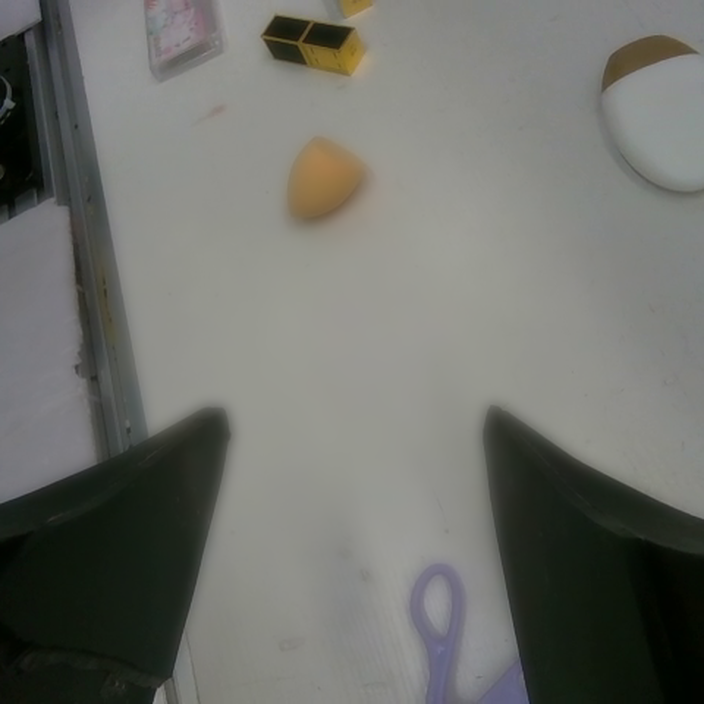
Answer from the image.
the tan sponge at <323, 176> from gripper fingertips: 23.8 cm
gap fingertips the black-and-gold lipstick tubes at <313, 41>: 35.6 cm
